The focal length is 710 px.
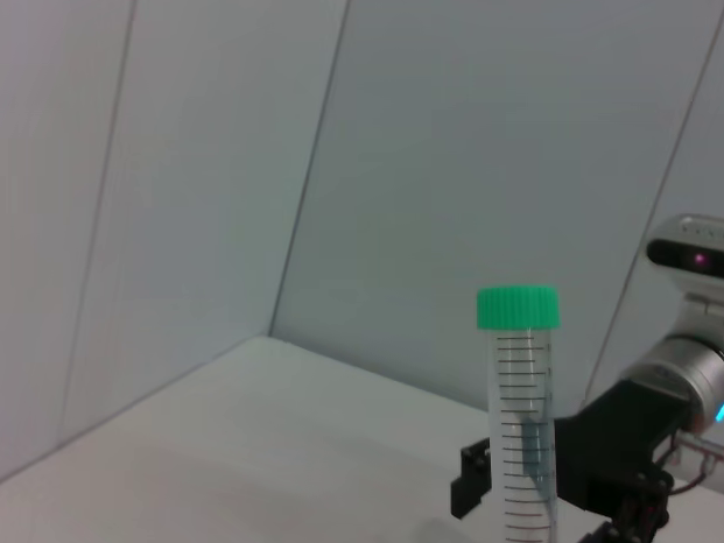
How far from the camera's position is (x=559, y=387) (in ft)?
2.77

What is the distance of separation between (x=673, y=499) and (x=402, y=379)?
0.32 metres

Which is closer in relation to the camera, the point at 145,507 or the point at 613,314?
the point at 145,507

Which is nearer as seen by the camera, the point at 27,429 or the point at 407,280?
the point at 27,429

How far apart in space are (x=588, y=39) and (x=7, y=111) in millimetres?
608

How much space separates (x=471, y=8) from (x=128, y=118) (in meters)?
0.46

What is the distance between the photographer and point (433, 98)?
83.6 cm

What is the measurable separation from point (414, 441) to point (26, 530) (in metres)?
0.38

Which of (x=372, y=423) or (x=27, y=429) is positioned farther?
(x=372, y=423)

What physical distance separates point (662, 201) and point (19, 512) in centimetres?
68.0

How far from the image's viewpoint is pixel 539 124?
807 millimetres

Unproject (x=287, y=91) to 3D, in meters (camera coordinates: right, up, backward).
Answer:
(-0.079, 0.191, -0.755)

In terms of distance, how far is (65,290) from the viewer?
0.50 meters

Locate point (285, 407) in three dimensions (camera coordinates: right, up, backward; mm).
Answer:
(-79, -139, -725)

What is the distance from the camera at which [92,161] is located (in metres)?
0.49

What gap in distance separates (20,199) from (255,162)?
32.6 centimetres

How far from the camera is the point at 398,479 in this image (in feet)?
2.12

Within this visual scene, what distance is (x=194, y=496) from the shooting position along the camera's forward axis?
53.9 centimetres

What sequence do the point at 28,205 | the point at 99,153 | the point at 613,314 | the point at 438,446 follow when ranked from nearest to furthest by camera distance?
the point at 28,205, the point at 99,153, the point at 438,446, the point at 613,314

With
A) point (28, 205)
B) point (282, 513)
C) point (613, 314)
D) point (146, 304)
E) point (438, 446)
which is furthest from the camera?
point (613, 314)

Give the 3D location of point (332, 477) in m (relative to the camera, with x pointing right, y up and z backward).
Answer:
(-0.025, -0.179, -0.620)

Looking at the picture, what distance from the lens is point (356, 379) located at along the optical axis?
0.84 metres

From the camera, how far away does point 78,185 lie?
48.0cm
